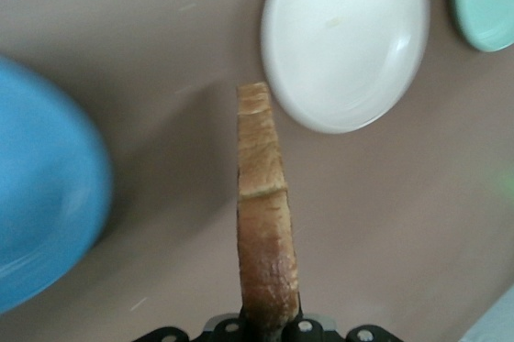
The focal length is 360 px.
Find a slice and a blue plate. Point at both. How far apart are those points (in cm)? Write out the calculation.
Slice: at (263, 215), depth ≈ 11.8 cm
Blue plate: at (42, 206), depth ≈ 27.4 cm
Offset across the image ≈ 18.7 cm
Depth offset = 27.4 - 11.8 = 15.6 cm
Distance = sqrt(offset across the image^2 + depth offset^2) = sqrt(18.7^2 + 15.6^2) = 24.4 cm
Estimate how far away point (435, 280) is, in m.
0.678
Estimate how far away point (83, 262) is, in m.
0.314
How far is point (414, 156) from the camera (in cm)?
51.3
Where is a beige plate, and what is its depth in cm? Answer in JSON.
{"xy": [344, 31], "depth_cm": 36.7}
